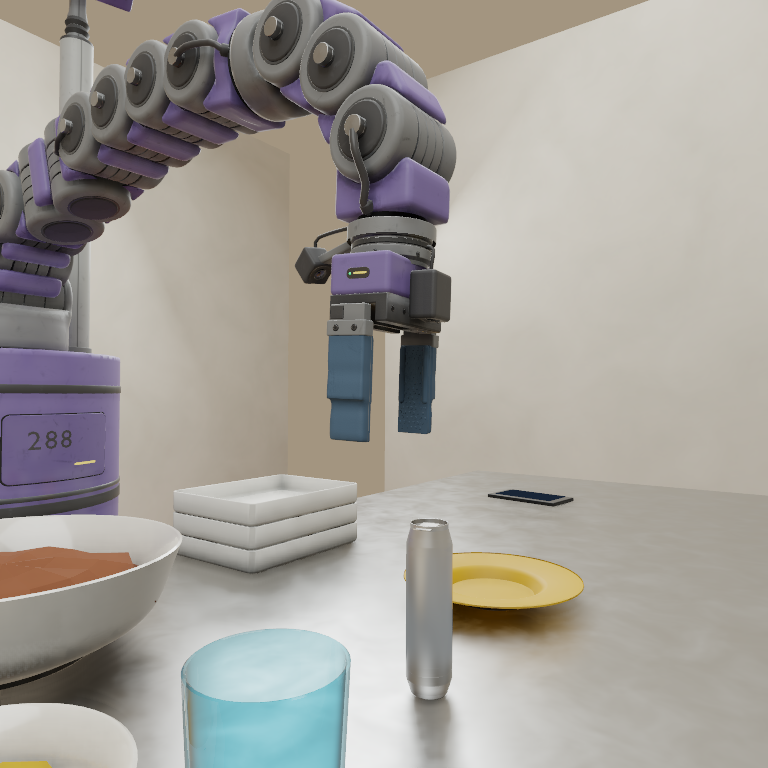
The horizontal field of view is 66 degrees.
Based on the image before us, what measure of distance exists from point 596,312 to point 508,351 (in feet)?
1.24

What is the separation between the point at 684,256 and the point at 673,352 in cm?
33.4

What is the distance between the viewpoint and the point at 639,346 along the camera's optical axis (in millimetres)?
2137

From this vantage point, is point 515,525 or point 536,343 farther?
point 536,343

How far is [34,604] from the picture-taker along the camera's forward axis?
409 millimetres

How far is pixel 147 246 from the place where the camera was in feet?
9.05

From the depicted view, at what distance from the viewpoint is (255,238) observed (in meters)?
3.30

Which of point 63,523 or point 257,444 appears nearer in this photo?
point 63,523

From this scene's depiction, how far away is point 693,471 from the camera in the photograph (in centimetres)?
203.0

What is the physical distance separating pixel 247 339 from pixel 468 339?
4.329 feet

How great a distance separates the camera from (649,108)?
6.987ft

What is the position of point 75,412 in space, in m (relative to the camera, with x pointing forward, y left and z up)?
(0.816, 0.425, -0.039)

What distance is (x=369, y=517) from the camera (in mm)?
1098

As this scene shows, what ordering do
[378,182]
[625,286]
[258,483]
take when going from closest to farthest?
[378,182] < [258,483] < [625,286]

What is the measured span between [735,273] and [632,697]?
6.245ft

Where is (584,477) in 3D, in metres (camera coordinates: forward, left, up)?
(2.244, -0.759, -0.354)

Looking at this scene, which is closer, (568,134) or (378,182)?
(378,182)

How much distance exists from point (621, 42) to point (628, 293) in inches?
36.70

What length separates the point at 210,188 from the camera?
10.013ft

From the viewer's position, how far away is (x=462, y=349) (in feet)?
8.38

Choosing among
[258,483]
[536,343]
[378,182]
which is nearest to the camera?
[378,182]

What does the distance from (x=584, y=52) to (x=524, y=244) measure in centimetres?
74.3

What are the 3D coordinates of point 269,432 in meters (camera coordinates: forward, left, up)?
(3.378, 0.653, -0.276)
